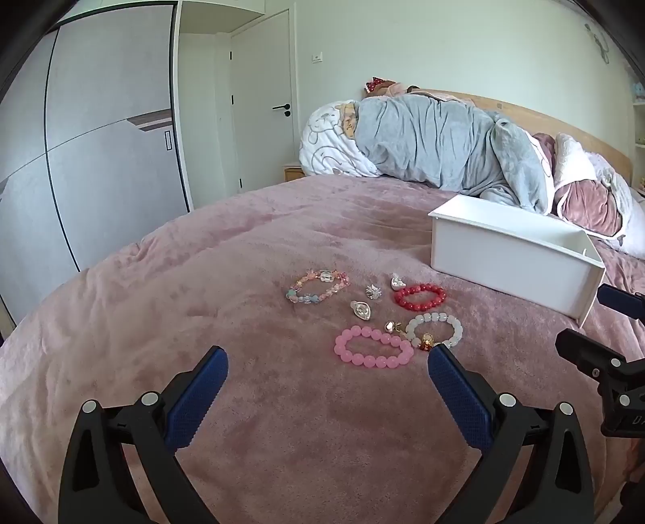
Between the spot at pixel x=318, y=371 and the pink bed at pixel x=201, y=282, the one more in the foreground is the spot at pixel x=318, y=371.
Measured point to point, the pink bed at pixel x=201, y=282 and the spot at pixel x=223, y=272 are four centimetres apart.
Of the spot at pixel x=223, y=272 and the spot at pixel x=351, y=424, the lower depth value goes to the spot at pixel x=351, y=424.
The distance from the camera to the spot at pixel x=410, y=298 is thirty-three centimetres.
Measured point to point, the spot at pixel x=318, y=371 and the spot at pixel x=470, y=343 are seventeen centimetres apart.
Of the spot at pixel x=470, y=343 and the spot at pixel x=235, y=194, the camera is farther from the spot at pixel x=235, y=194.
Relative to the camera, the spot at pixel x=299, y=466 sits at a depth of fifteen centimetres.
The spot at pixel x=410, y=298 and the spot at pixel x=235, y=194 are two hundred sixty-one centimetres apart.
